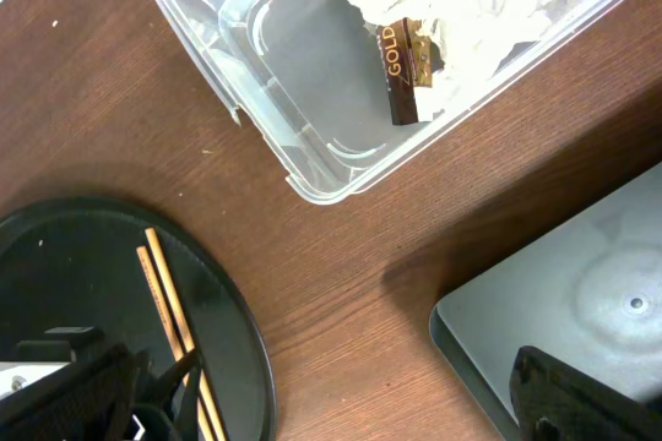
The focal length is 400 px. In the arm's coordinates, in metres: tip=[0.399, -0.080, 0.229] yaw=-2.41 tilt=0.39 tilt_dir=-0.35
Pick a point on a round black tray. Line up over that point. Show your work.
Round black tray: at (49, 275)
Spot straight below the gripper: (376, 238)
Error right in the image ≈ -0.318 m
Error up in the image ≈ -0.047 m
Image right, in the arm's axes = (cos(yaw), sin(yaw)) = (cos(-2.41), sin(-2.41)) = (-0.744, -0.668)
Image up, in the arm's axes = (-sin(yaw), cos(yaw)) = (0.668, -0.744)
Move = error right × image right + error up × image up = -0.318 × (-0.744, -0.668) + (-0.047) × (0.668, -0.744) = (0.205, 0.247) m
Target = tip + move = (0.399, -0.080) + (0.205, 0.247) = (0.604, 0.167) m
Length of the move = √(0.205² + 0.247²) = 0.321 m
Lined up to begin with (within 0.02 m)? 0.321 ≥ 0.02, so no
